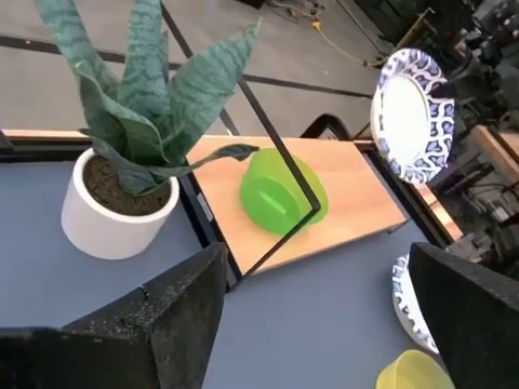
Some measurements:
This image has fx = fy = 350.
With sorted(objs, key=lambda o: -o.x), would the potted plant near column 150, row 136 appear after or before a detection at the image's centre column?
after
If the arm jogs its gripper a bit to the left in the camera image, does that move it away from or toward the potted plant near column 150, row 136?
toward
